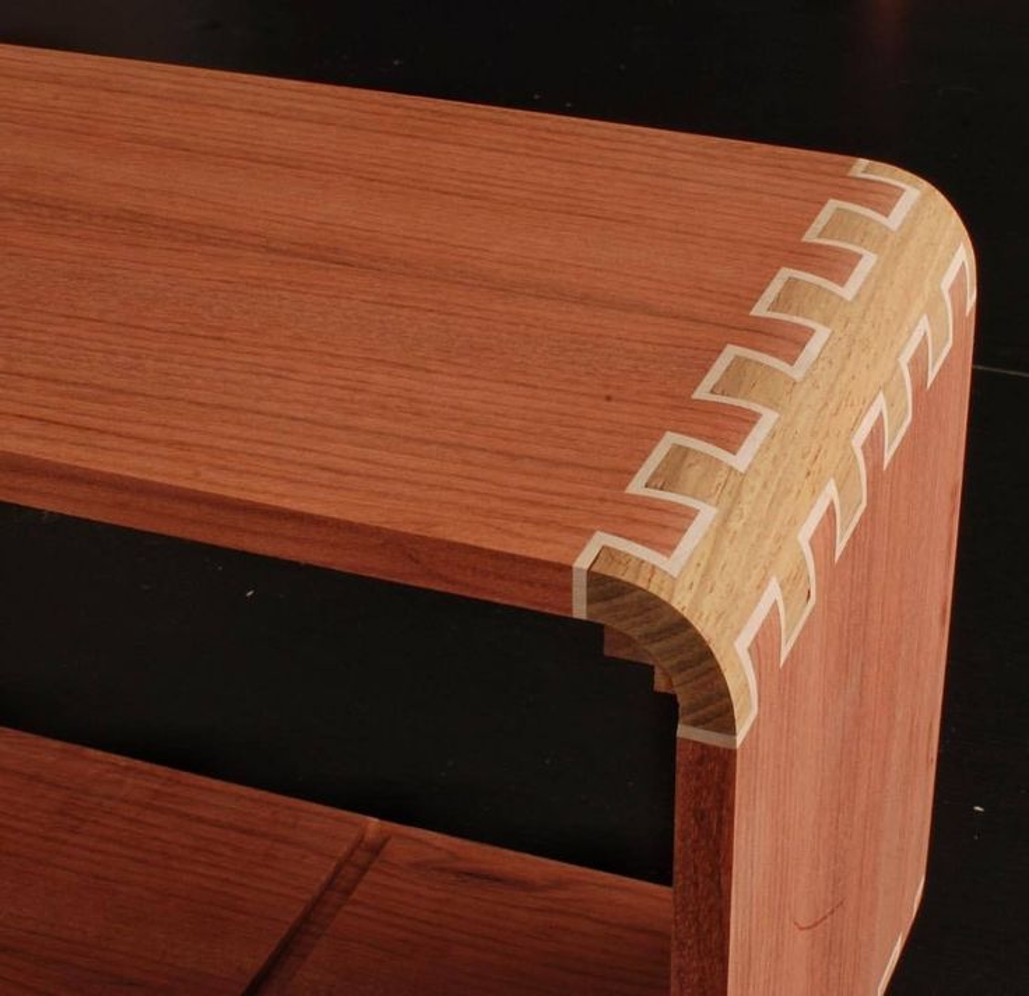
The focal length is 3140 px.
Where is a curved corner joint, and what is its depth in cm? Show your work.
Location: (787, 445)
Endpoints: (682, 735), (926, 185)
Size in the image = sqrt((926 - 682)^2 + (735 - 185)^2) = 602 px
Actual size ≈ 22.0 cm
Distance = focal length * actual size / size in the image = 3140 * 22.0 / 602 = 114.8 cm
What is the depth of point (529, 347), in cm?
118.9
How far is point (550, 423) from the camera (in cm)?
114.0
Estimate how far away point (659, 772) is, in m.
1.684
